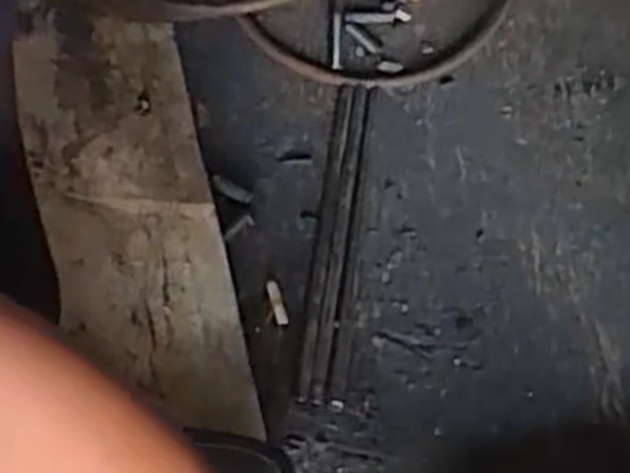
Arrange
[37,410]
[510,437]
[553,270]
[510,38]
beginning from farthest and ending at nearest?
[510,38] > [553,270] > [510,437] > [37,410]

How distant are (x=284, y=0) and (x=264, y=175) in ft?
0.574

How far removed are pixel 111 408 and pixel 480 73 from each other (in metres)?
0.578

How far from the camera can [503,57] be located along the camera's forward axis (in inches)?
32.92

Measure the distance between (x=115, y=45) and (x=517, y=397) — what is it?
1.527ft

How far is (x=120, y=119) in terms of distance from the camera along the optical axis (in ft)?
2.603

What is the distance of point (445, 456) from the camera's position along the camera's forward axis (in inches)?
25.28

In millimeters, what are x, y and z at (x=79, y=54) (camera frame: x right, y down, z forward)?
(-205, -158, 840)

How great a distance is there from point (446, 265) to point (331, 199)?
0.108 m

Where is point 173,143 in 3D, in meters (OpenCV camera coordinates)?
(-0.115, -0.075, 0.781)

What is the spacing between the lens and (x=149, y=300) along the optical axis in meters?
0.704

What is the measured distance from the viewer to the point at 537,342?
69.1cm

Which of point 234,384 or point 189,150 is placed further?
point 189,150

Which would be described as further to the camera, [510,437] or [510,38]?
[510,38]

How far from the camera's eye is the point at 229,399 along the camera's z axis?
0.676 metres

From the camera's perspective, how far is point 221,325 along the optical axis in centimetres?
68.0

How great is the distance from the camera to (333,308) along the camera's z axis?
70.5 centimetres

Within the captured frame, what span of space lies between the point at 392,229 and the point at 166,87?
0.236 metres

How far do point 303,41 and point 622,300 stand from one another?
1.175 feet

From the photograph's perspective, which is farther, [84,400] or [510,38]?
[510,38]

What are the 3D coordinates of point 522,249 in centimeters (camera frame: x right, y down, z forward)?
(16.5, 1.1, 73.4)

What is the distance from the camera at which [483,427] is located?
0.656m

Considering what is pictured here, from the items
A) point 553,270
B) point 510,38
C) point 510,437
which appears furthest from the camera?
point 510,38
